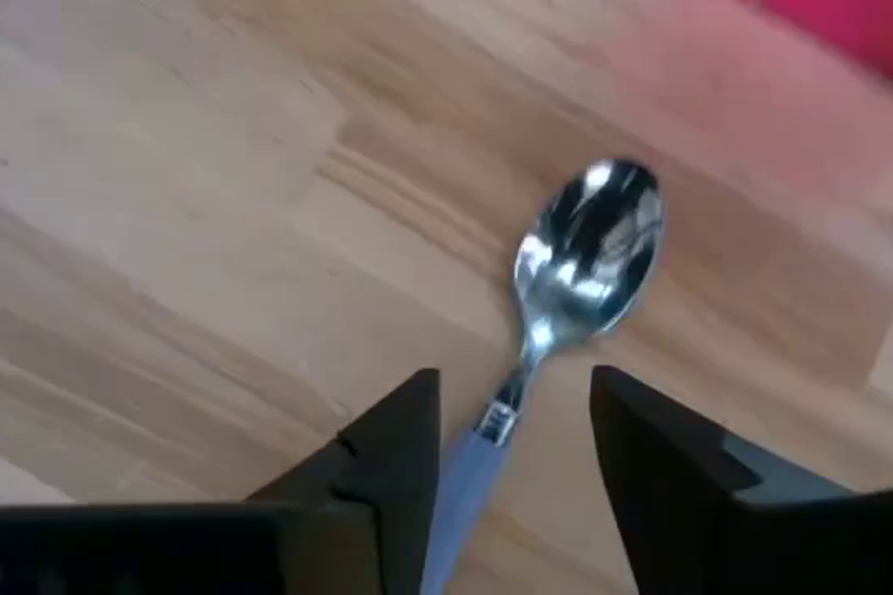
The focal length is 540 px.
Input: How far is the silver spoon at [591, 250] from the end of the gripper fingers?
Output: About 2.1 in
